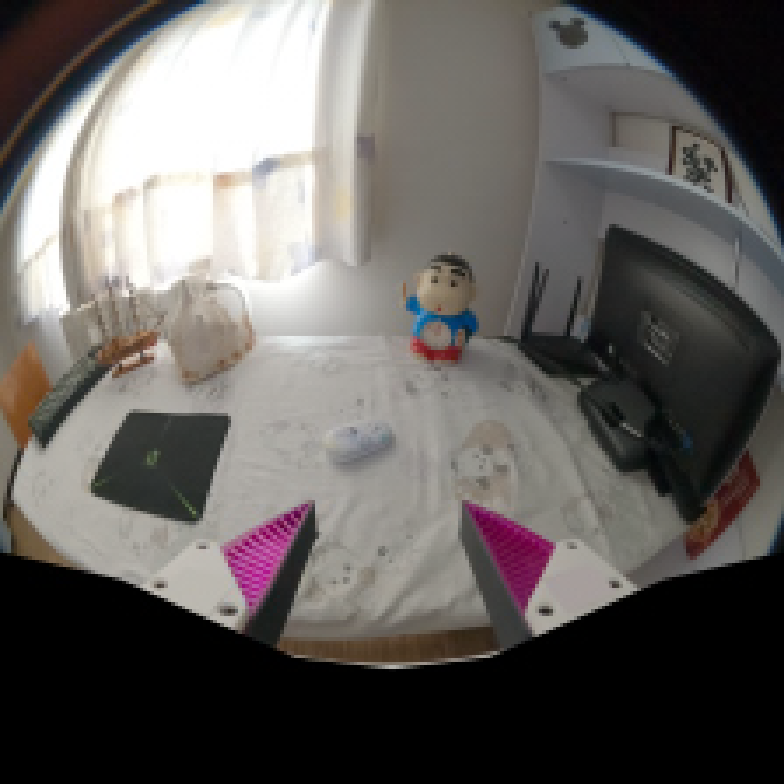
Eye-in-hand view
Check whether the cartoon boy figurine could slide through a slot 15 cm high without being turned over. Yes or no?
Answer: No.
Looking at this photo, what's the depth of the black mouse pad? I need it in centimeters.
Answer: 35.9
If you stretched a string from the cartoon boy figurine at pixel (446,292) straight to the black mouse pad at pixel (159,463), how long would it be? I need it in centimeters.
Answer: 57.4
